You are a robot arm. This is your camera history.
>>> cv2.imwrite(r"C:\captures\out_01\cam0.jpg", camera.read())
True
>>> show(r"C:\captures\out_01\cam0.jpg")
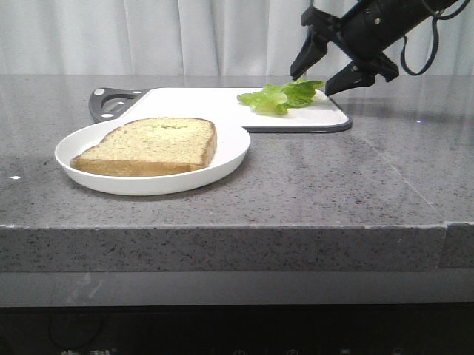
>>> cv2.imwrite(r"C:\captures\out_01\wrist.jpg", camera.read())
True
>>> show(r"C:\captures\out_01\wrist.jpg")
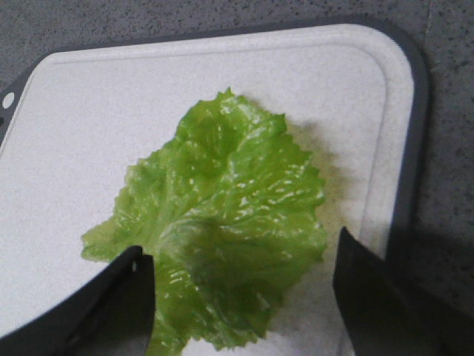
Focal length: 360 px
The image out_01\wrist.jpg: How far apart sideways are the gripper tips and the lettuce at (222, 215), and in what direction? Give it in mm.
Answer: 8 mm left
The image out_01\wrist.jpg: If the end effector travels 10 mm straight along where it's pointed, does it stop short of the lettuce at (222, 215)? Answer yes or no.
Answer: yes
